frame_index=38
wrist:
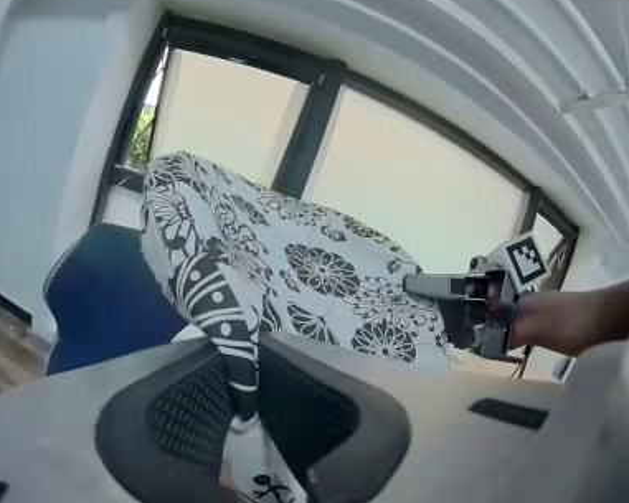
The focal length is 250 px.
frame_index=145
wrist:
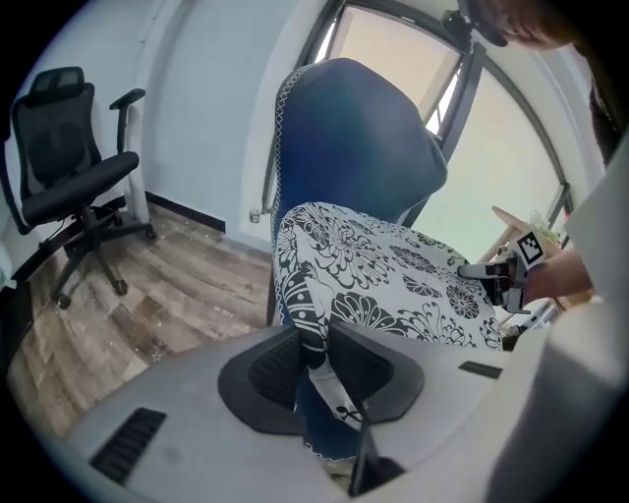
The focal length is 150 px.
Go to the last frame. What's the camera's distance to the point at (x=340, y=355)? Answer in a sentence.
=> The scene depth at the point at (x=340, y=355) is 0.081m.
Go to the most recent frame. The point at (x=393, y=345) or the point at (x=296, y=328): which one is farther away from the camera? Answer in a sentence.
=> Between the point at (x=393, y=345) and the point at (x=296, y=328), the object deeper in the scene is the point at (x=296, y=328).
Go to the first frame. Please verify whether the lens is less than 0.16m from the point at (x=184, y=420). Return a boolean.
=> True
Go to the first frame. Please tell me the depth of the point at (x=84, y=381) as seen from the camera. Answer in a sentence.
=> The estimated depth of the point at (x=84, y=381) from the camera is 0.054m.
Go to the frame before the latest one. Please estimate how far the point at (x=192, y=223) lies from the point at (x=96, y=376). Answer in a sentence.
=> Taking depth into account, the point at (x=192, y=223) and the point at (x=96, y=376) are 0.070m apart.
